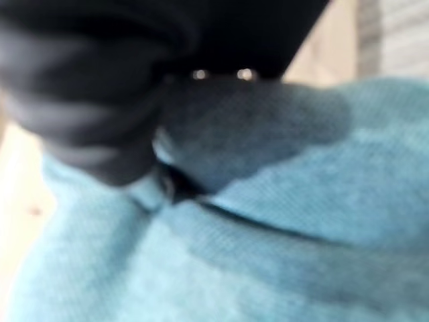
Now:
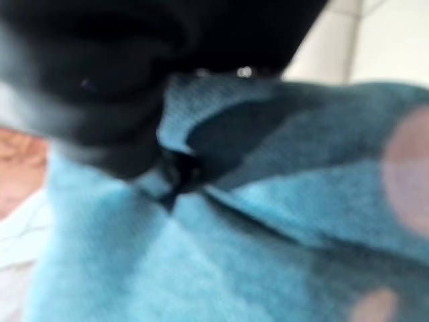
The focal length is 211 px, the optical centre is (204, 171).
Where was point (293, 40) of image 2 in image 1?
on the gripper
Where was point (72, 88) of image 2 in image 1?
on the gripper
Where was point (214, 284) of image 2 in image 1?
[180, 251]
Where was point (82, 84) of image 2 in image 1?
on the gripper
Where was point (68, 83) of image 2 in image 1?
on the gripper
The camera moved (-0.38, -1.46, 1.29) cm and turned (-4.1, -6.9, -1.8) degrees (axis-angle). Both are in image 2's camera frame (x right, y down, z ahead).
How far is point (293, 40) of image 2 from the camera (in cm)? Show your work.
In image 1: it moves with the camera, so can't triangulate
Depth ≈ 6.8 cm
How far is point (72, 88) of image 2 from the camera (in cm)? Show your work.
In image 1: it moves with the camera, so can't triangulate
Depth ≈ 4.7 cm
